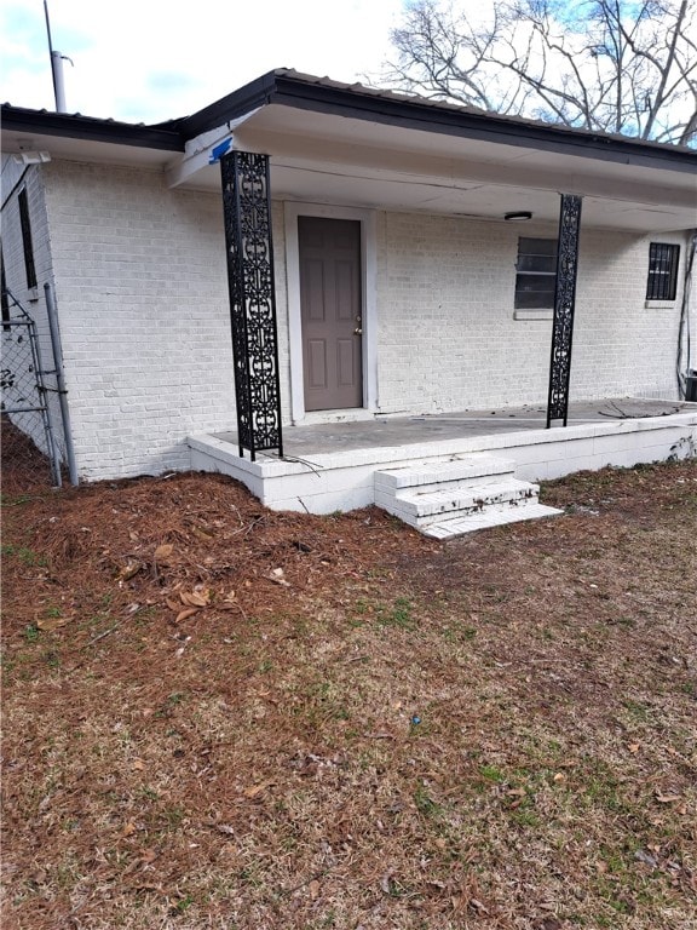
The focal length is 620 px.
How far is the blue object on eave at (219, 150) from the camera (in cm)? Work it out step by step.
Edges: (208, 160), (232, 138)
Actual span ≈ 25.1 cm
Span in pixels = √((232 - 208)² + (160 - 138)²) = 33 px
Distance = focal length · actual span / span in pixels = 620 · 25.1 / 33 = 471.6 cm
